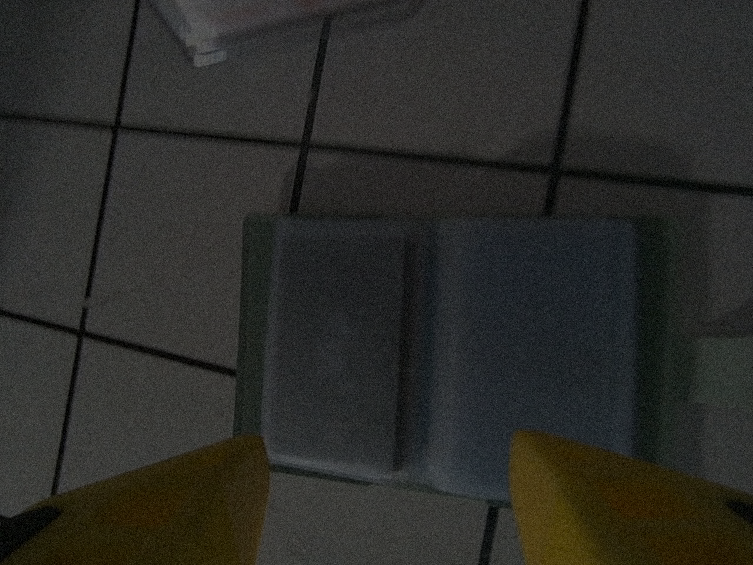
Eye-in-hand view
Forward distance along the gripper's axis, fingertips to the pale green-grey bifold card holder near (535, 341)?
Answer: About 65 millimeters.
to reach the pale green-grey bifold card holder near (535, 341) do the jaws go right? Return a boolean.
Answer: True
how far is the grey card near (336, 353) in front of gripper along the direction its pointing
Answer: About 79 millimeters.
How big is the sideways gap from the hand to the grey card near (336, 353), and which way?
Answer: Left 17 millimeters.
